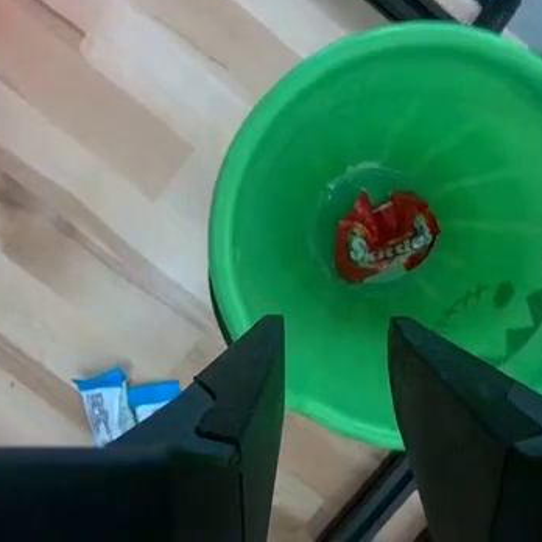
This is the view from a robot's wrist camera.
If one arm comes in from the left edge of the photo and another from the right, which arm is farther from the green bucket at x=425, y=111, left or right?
left
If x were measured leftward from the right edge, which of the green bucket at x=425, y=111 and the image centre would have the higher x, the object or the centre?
the centre
